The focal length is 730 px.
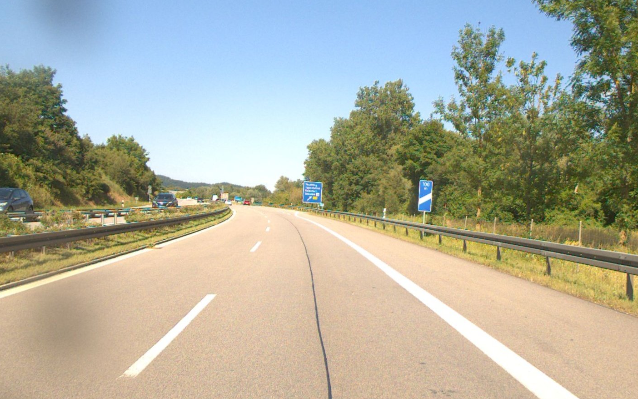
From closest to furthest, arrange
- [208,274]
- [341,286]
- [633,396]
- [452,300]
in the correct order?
[633,396] < [452,300] < [341,286] < [208,274]

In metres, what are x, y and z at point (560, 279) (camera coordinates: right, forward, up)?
(4.79, 14.45, -1.50)

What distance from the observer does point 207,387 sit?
6099mm

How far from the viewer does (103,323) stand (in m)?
9.41

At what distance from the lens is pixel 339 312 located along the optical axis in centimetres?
1035

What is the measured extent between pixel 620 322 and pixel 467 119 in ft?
131

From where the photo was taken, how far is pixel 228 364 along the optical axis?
277 inches

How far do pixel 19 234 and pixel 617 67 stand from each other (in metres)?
21.0

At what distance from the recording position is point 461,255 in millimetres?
21932

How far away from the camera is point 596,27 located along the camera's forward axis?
2622 cm

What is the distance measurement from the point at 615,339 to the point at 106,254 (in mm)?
15225

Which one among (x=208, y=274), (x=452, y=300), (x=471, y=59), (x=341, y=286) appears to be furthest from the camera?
(x=471, y=59)

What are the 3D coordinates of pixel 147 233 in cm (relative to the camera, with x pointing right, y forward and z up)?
(-678, 2921, -129)

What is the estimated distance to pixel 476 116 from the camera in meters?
46.1

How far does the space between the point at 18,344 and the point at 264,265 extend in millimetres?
10233

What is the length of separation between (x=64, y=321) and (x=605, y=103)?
2292 cm

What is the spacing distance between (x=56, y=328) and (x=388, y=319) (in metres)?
4.21

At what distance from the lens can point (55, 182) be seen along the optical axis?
75.4 m

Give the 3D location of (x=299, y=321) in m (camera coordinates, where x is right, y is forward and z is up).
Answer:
(-0.26, 9.59, -1.51)

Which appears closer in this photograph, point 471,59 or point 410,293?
point 410,293

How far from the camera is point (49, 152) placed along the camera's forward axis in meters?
78.8

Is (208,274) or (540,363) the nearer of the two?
(540,363)

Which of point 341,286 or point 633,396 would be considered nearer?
point 633,396
